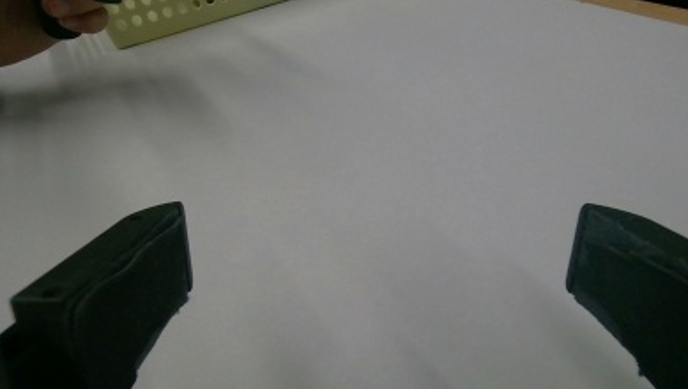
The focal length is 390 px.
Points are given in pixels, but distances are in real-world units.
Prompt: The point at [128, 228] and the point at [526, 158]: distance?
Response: about 196 millimetres

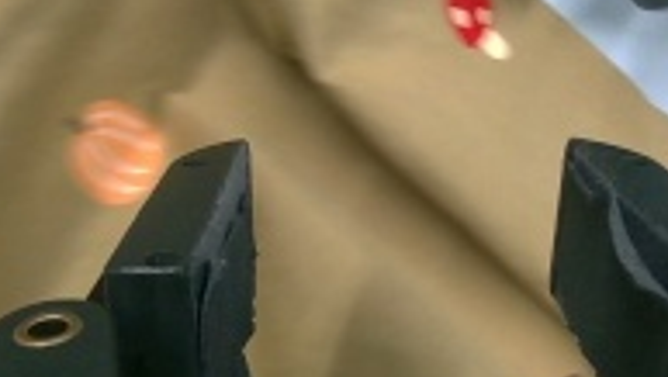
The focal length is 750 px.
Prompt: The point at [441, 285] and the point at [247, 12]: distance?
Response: about 93 millimetres

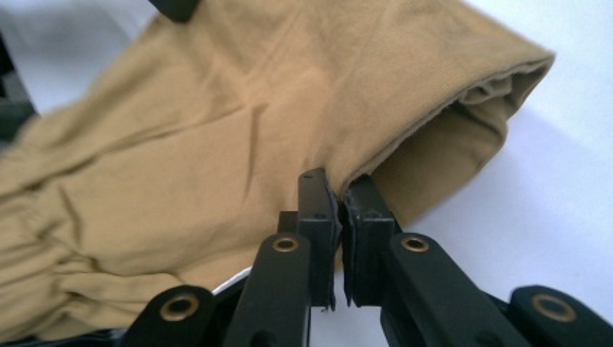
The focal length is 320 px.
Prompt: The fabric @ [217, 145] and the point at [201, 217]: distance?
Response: about 35 millimetres

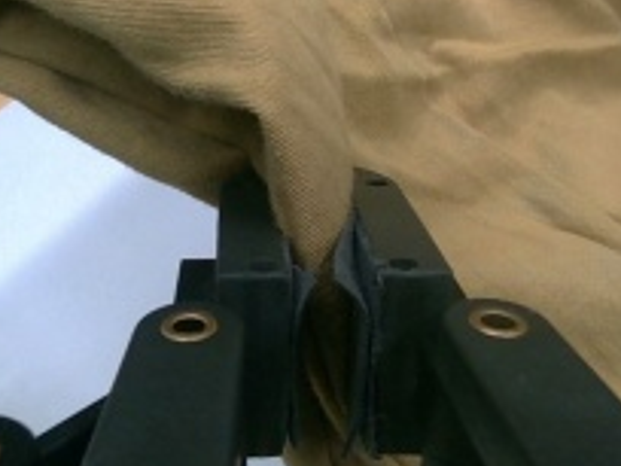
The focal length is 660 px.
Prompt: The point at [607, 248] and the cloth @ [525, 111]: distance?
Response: about 33 millimetres

